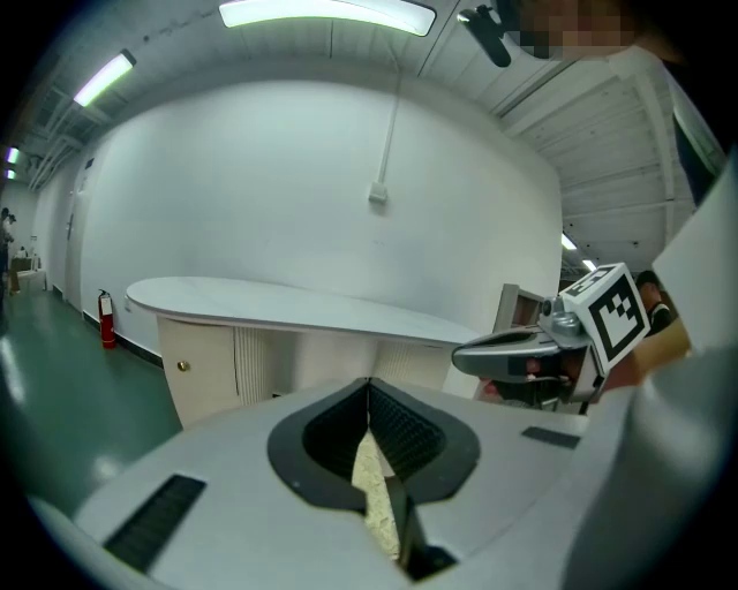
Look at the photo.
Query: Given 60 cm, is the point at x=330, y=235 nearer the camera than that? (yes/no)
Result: No.
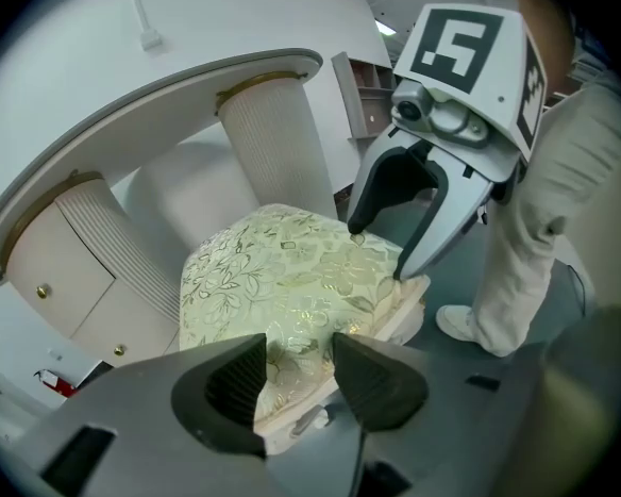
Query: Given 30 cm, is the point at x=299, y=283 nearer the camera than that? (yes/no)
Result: Yes.
